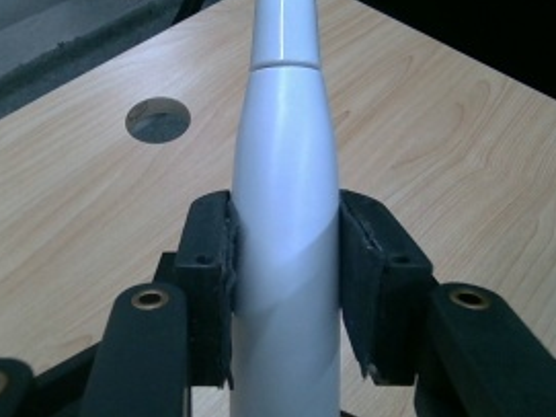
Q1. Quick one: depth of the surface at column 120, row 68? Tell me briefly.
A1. Around 362 millimetres.

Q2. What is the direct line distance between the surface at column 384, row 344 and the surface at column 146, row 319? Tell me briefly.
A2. Straight line: 42 millimetres.

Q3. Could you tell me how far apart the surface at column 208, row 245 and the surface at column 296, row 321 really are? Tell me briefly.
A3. Around 26 millimetres.

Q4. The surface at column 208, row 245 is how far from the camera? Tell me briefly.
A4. About 80 millimetres from the camera.

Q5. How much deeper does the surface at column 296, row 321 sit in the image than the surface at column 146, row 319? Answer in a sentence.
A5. I'd say 26 millimetres.

